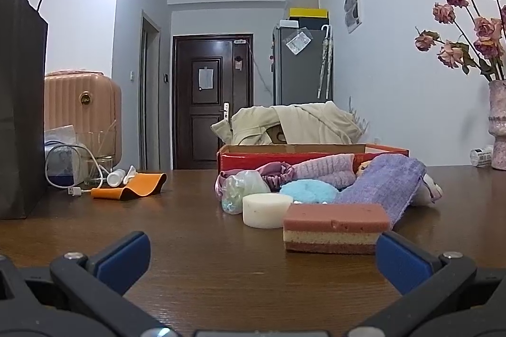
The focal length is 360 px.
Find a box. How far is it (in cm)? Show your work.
Pixel: (232, 157)
Edges: (217, 158), (408, 151)
Span in pixels = sqrt((408 - 217)^2 + (158 - 151)^2) = 191 px
Actual span ≈ 33.0 cm
Distance = focal length * actual span / span in pixels = 360 * 33.0 / 191 = 62.2 cm
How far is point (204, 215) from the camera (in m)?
0.459
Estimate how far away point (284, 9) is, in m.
4.898
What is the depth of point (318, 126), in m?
1.431
